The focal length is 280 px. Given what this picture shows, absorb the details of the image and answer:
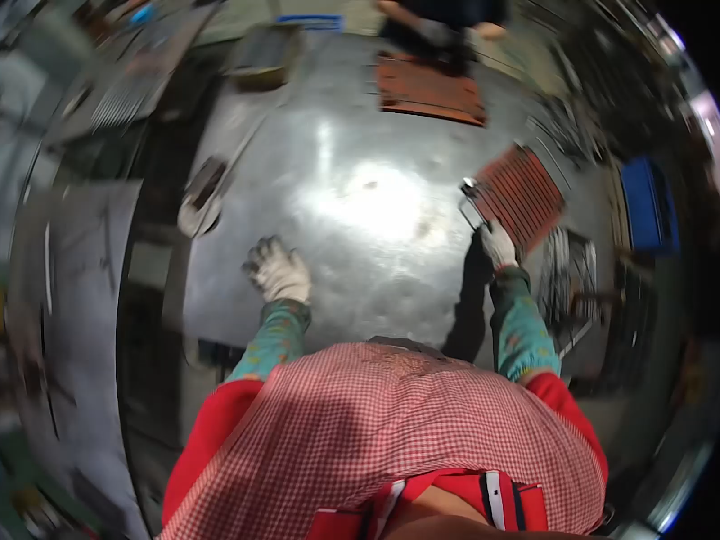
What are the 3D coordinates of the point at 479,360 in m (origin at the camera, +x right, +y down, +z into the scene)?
(0.294, 0.215, 0.606)

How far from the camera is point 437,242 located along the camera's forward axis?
2.008ft

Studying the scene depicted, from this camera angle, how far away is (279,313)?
1.499 feet

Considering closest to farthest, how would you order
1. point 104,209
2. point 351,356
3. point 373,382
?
1. point 373,382
2. point 351,356
3. point 104,209

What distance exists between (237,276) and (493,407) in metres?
0.542

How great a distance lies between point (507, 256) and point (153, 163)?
195.2 centimetres

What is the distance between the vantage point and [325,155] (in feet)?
1.997

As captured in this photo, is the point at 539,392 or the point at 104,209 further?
the point at 104,209

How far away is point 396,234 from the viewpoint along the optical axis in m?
0.608

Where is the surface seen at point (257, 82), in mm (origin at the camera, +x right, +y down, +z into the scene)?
(-280, -552, 631)

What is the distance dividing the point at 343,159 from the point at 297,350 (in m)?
0.439

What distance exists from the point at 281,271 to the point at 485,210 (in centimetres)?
49.1

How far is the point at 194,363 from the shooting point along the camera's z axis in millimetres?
1190

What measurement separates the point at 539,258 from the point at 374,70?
678mm

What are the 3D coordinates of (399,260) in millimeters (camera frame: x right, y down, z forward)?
(87, -22, 608)

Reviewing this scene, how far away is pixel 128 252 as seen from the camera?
437 millimetres

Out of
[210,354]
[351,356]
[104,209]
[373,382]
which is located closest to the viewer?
[373,382]

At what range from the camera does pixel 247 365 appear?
0.318m

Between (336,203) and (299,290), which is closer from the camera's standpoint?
(299,290)

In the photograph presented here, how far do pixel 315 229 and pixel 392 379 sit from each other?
1.361 feet

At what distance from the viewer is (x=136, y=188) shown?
0.437 metres

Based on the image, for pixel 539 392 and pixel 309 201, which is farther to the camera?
pixel 309 201

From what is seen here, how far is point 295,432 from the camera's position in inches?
7.04
